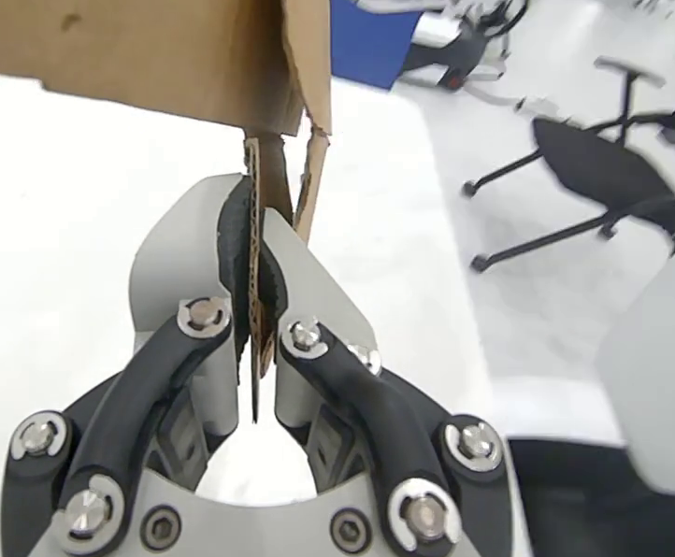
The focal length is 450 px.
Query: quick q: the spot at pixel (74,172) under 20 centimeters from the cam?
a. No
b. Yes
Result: a.
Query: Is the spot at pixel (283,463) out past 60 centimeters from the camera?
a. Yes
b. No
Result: b.
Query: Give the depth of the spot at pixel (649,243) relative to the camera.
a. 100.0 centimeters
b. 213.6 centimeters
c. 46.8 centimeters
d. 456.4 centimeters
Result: b.
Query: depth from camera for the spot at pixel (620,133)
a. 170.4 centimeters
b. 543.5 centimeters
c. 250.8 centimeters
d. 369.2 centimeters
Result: a.
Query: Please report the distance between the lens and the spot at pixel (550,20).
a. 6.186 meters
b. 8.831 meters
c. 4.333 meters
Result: c.
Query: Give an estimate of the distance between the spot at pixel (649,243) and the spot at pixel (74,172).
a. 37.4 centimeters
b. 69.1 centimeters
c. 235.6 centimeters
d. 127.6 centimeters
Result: c.
